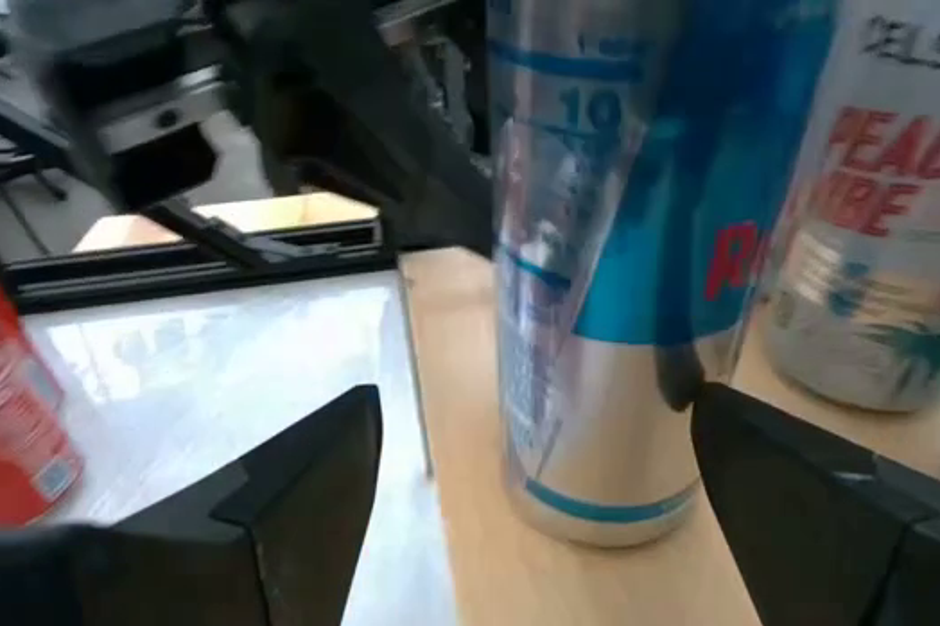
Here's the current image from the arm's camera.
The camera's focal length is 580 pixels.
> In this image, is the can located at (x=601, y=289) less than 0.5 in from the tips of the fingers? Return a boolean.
False
